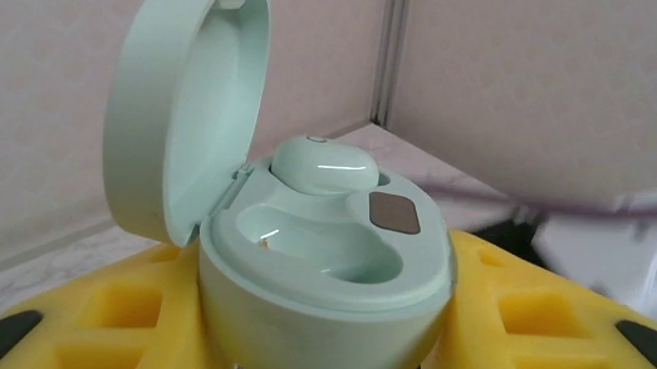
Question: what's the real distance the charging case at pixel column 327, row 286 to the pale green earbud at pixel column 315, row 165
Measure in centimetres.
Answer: 3.3 cm

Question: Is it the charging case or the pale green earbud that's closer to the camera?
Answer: The charging case

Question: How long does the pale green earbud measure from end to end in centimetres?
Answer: 2.1 cm

